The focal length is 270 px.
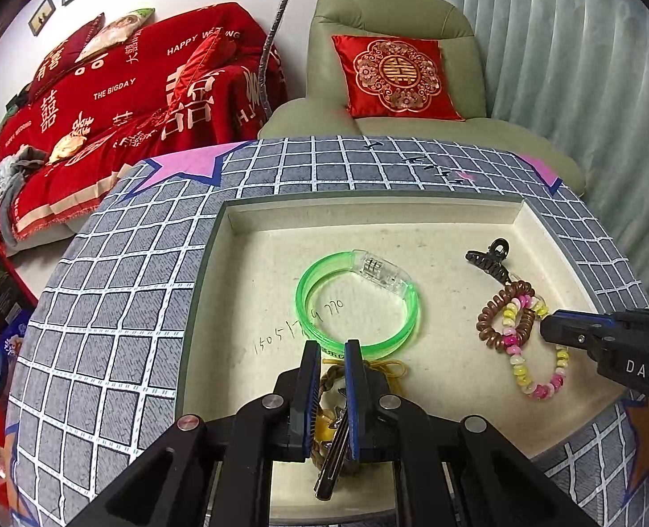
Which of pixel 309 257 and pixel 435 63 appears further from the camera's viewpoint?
pixel 435 63

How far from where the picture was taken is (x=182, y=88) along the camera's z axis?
2.333ft

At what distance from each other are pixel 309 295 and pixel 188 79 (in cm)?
94.5

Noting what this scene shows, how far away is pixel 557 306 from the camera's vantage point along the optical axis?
0.172 metres

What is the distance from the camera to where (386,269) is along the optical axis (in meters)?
0.179

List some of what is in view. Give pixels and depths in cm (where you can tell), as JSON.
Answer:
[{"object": "red blanket", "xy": [130, 98], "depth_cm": 95.2}, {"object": "dark metal hair clip", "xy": [333, 454], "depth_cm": 10.2}, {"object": "green translucent bangle", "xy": [357, 303]}, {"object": "red cushion", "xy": [396, 80], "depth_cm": 74.4}, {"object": "cream tray", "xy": [375, 204], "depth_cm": 22.1}, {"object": "brown spiral hair tie", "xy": [504, 316]}]

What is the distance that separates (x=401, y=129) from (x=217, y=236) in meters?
0.707

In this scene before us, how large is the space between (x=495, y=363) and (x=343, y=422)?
4.25 inches

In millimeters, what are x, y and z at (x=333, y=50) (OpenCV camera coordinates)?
(26, -794, 795)

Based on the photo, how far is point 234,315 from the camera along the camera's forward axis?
0.565ft

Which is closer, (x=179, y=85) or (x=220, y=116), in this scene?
(x=220, y=116)

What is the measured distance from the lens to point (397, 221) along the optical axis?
23.2cm

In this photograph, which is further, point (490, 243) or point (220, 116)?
point (220, 116)

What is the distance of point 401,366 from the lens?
14.6 centimetres

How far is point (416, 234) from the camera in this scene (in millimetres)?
225

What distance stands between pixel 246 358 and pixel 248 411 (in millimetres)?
89

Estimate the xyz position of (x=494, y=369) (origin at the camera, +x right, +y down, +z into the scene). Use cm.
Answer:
(10.7, 6.6, 14.0)

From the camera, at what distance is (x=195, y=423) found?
0.061m
